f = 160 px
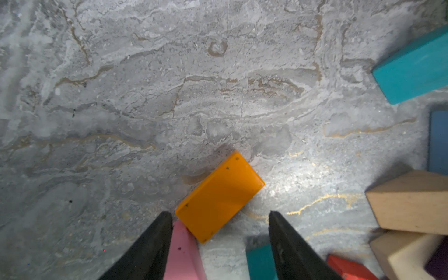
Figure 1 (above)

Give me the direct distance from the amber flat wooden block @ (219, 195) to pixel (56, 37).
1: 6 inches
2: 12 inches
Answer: 1
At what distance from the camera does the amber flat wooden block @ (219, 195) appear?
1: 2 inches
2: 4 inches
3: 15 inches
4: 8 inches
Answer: 2
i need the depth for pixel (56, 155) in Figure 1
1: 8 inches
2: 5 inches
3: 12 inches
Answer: 2
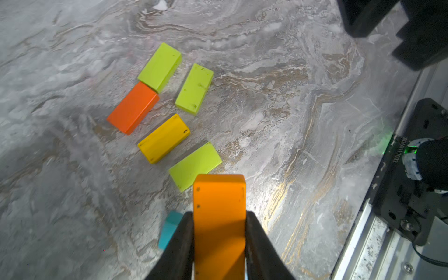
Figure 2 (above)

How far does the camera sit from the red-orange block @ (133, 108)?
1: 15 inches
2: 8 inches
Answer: 2
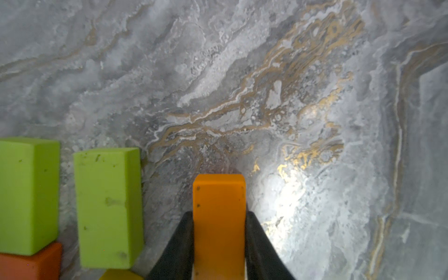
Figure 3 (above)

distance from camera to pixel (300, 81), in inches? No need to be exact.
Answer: 3 inches.
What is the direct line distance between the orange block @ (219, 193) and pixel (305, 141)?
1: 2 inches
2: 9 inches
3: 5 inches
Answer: 1
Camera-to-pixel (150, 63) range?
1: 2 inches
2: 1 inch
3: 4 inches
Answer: 3
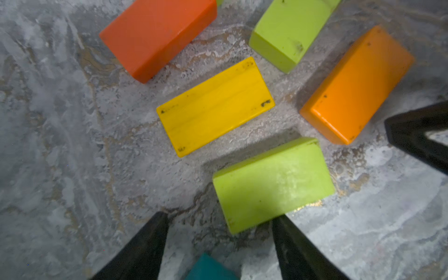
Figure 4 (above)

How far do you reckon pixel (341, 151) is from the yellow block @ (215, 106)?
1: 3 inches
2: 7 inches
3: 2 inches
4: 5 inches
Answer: 1
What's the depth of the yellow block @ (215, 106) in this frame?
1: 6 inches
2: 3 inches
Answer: 2
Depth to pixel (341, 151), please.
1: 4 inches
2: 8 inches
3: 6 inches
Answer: 1
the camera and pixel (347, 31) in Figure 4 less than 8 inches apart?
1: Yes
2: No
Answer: 1
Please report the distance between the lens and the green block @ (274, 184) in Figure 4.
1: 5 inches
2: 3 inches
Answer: 2
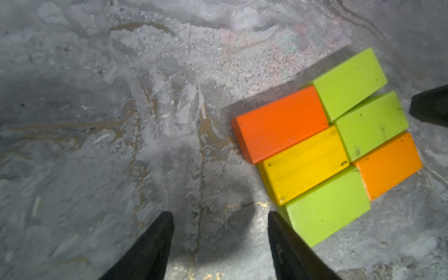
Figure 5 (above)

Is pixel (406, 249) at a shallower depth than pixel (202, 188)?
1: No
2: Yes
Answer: 1
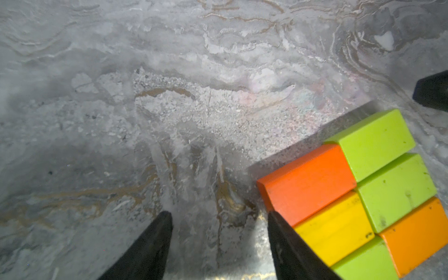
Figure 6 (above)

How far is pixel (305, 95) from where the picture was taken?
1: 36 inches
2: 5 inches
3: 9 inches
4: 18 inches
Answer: 2
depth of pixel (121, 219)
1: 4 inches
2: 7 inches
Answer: 1
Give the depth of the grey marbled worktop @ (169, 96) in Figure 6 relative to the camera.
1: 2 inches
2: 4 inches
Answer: 2
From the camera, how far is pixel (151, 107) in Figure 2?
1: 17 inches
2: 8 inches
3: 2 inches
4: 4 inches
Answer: 2
